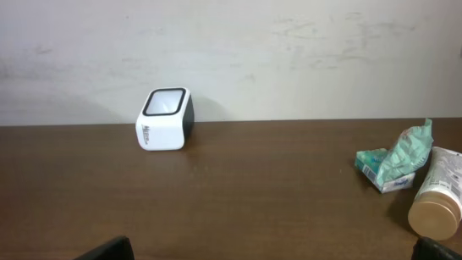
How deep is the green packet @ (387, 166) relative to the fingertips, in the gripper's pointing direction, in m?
0.251m
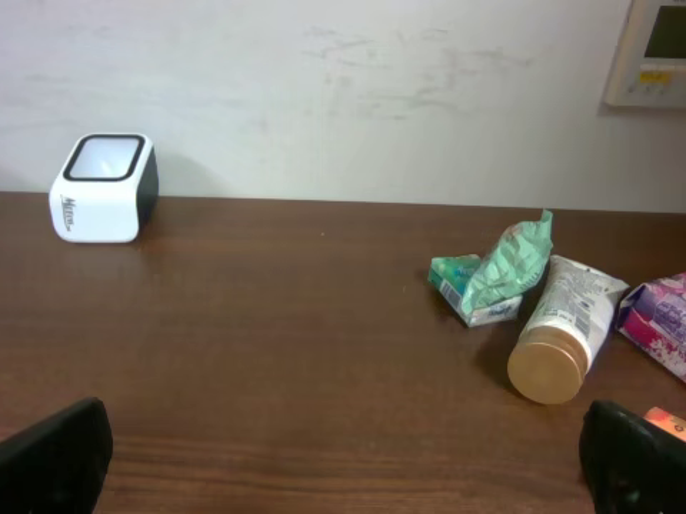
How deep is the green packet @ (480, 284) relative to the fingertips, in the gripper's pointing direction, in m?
0.262m
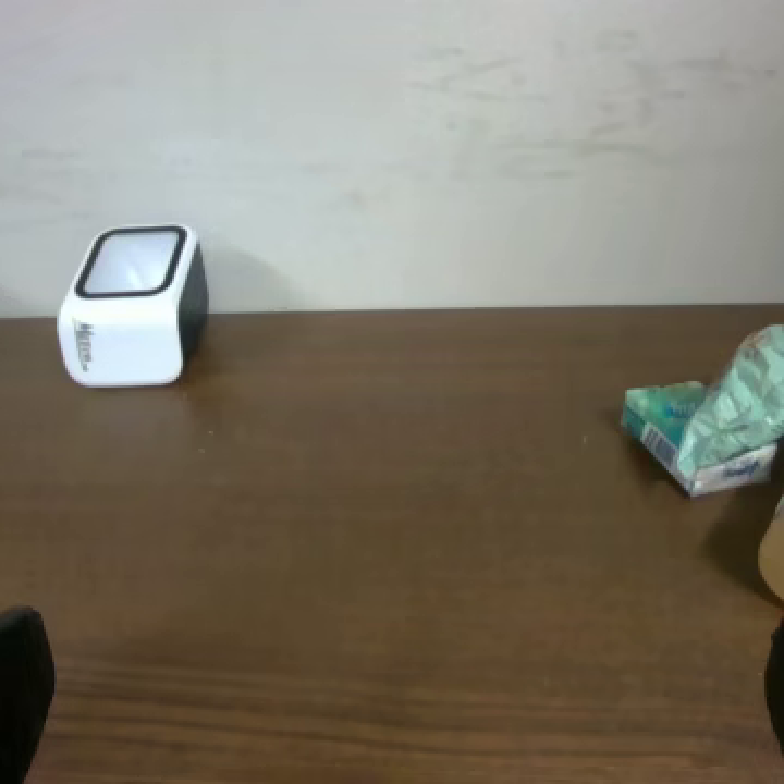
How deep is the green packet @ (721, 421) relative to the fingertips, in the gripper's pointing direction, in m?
0.247m
